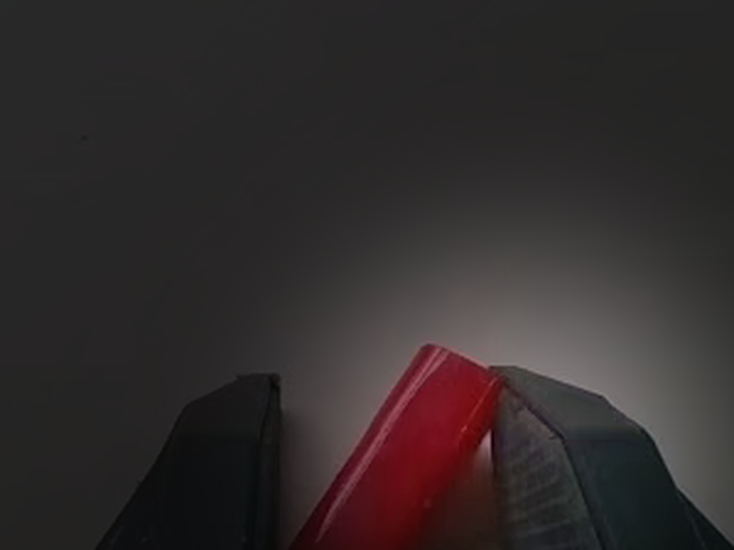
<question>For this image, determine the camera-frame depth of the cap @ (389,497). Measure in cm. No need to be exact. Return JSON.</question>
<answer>{"result_cm": 9}</answer>
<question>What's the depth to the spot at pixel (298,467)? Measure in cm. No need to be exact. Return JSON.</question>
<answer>{"result_cm": 10}</answer>
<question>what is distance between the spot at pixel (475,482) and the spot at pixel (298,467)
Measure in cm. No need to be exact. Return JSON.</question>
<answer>{"result_cm": 2}</answer>
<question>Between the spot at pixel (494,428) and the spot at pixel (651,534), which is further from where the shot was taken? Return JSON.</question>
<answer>{"result": "spot at pixel (494,428)"}</answer>
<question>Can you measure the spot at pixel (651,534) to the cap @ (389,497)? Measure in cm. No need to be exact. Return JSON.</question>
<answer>{"result_cm": 3}</answer>
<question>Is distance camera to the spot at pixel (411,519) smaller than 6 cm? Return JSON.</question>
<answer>{"result": false}</answer>
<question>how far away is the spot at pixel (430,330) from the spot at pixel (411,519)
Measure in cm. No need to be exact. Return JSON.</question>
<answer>{"result_cm": 3}</answer>
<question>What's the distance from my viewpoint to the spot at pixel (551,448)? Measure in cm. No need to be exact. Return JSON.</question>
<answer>{"result_cm": 8}</answer>
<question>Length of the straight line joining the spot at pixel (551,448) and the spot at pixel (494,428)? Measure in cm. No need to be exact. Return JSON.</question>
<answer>{"result_cm": 2}</answer>
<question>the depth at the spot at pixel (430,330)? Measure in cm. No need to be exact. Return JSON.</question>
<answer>{"result_cm": 11}</answer>
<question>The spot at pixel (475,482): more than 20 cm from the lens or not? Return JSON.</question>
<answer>{"result": false}</answer>
